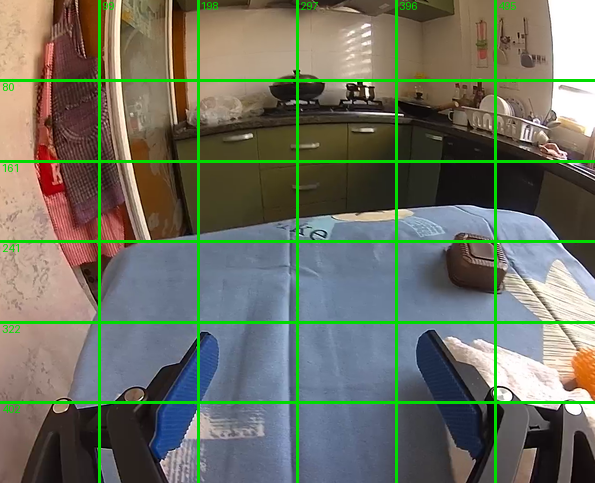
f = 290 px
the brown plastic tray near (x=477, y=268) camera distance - 24 centimeters
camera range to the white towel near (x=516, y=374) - 12 centimeters
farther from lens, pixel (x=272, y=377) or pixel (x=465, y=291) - Pixel (x=465, y=291)
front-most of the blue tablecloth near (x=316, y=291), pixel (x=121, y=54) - The blue tablecloth near (x=316, y=291)
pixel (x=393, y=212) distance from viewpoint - 39 centimeters
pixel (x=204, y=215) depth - 144 centimeters
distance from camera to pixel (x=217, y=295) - 25 centimeters
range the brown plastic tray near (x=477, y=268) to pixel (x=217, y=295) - 25 centimeters
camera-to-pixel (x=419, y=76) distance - 173 centimeters
